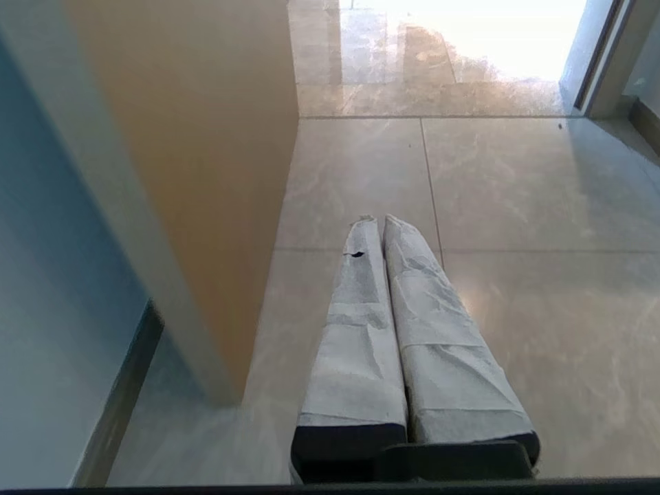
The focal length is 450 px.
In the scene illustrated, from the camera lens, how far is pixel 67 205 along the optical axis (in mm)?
655

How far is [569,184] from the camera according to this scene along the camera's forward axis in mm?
1213

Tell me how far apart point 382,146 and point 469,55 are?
76.9cm

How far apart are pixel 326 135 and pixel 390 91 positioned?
367 mm

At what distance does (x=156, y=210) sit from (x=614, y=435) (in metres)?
0.80

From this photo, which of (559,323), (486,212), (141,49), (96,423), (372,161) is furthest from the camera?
(372,161)

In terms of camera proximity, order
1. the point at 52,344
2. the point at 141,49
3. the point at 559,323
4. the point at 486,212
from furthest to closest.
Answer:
the point at 486,212
the point at 559,323
the point at 52,344
the point at 141,49

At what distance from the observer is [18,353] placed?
0.56 m

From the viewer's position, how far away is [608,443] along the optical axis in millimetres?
729

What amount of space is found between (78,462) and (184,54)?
60.8cm

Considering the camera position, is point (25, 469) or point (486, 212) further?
point (486, 212)

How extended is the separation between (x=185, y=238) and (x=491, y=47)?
1.78 metres

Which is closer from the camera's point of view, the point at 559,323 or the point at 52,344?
the point at 52,344

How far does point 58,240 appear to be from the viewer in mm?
639

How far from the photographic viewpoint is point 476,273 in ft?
3.30

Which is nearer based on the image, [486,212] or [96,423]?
[96,423]

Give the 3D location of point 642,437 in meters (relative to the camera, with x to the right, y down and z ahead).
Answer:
(0.524, 0.319, 0.731)

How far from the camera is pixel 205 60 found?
61.9 cm

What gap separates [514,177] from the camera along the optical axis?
124.5 cm

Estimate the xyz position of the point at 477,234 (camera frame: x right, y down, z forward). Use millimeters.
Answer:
(362, -32, 1095)

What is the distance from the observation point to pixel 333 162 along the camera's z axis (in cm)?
133.3

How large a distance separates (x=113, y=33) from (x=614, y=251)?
1083 millimetres

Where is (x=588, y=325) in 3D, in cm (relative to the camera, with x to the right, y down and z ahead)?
(52.3, 15.8, 89.2)
